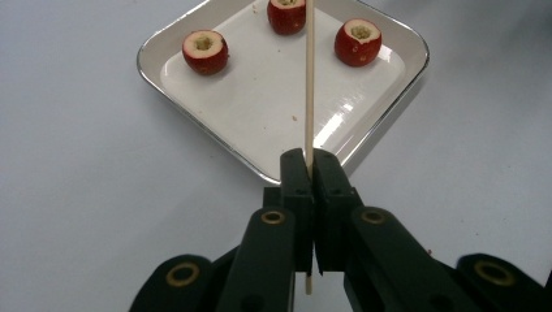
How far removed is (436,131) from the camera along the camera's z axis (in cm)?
17.5

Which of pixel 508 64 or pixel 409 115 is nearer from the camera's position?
pixel 409 115

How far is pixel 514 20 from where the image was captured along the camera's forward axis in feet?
0.740

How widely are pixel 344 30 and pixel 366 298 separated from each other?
0.167 m

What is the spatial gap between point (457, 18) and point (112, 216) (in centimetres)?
28.5

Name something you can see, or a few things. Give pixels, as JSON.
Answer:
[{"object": "thin wooden skewer", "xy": [310, 83]}]

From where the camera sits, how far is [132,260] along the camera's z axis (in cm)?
13.8

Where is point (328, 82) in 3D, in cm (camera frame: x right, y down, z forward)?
(3.6, -4.9, 19.0)

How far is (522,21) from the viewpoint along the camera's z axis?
22.5 cm

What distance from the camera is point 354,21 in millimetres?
190

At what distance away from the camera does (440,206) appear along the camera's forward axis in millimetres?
153

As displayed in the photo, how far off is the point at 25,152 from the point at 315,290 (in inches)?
7.17

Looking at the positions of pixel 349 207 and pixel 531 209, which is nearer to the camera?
pixel 349 207

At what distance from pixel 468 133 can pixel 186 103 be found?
178mm

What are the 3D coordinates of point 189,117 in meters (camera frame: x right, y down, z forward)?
(-0.047, -0.021, 0.157)

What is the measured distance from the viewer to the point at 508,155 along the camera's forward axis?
168 mm

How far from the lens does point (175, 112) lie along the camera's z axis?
18.0 cm

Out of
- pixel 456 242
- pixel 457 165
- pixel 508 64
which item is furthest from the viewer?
pixel 508 64
